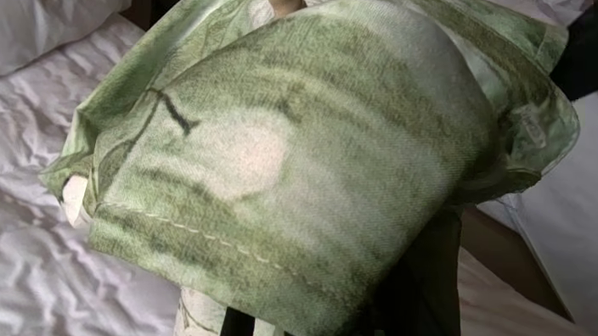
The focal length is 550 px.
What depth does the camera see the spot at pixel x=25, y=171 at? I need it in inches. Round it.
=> It's roughly 27 in from the lens.
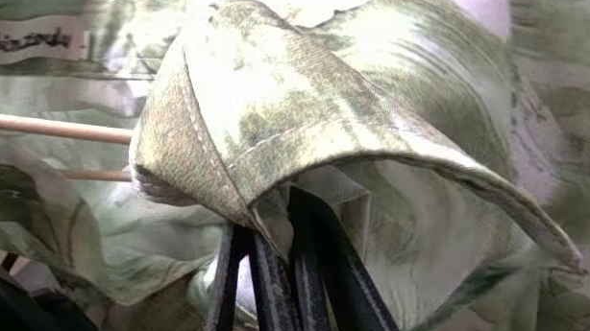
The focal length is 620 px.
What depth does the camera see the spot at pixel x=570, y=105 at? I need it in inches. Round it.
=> It's roughly 12 in from the lens.
